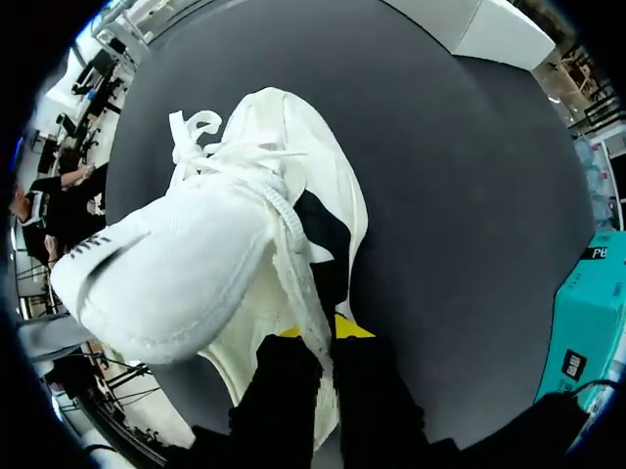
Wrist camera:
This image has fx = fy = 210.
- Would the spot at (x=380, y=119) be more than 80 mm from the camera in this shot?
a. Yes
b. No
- a. Yes
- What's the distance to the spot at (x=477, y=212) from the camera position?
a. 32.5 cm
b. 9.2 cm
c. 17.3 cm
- c. 17.3 cm
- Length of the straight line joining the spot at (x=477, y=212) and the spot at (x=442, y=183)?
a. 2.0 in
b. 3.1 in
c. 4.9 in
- a. 2.0 in
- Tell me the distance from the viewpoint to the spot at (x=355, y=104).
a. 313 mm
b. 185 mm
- b. 185 mm
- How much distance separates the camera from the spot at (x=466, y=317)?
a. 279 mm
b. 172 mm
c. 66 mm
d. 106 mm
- b. 172 mm
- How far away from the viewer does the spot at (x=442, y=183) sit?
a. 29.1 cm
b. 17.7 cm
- b. 17.7 cm
